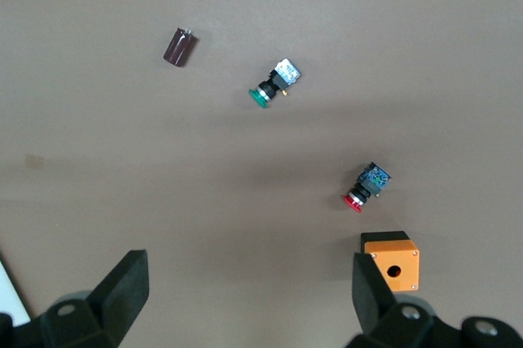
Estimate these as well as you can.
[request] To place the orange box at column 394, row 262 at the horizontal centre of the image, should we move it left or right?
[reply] left
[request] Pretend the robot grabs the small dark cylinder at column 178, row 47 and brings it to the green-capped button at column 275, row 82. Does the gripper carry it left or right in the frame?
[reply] right
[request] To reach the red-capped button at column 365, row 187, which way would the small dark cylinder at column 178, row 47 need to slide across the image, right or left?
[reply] right
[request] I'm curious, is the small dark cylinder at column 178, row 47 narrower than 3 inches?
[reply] yes
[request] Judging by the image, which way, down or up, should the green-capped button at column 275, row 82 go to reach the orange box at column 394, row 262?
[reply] down
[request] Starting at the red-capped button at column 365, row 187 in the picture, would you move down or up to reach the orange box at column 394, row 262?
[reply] down
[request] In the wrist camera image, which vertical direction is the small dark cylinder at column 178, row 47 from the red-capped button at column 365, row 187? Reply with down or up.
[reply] up
